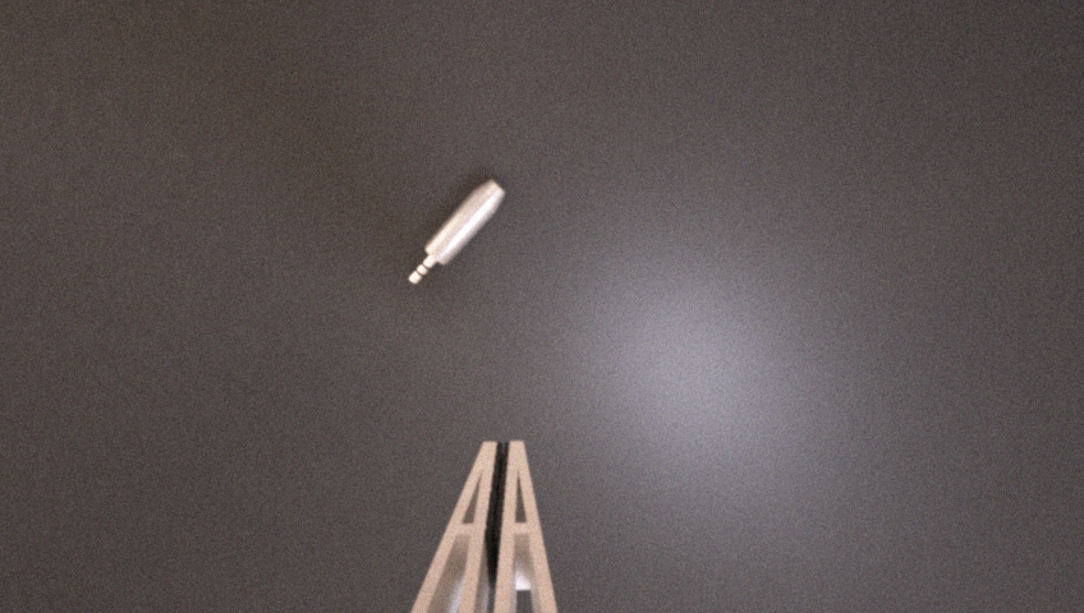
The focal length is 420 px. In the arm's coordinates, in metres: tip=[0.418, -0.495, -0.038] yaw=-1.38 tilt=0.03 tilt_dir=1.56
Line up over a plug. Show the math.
Plug: pixel (462, 226)
Where the gripper would land: (518, 365)
Offset right in the picture ~ -0.017 m
Offset up in the picture ~ 0.058 m
Picture right, in the arm's axes = (cos(yaw), sin(yaw)) = (cos(-1.38), sin(-1.38)) = (0.190, -0.982)
Picture up, in the arm's axes = (-sin(yaw), cos(yaw)) = (0.982, 0.190)
Move = offset right * picture right + offset up * picture up = -0.017 * (0.190, -0.982) + 0.058 * (0.982, 0.190) = (0.054, 0.028) m
Target = tip + move = (0.418, -0.495) + (0.054, 0.028) = (0.472, -0.467) m
Length of the move = sqrt(0.054**2 + 0.028**2) = 0.061 m
Lined up already (within 0.02 m)? 0.061 >= 0.02, so no
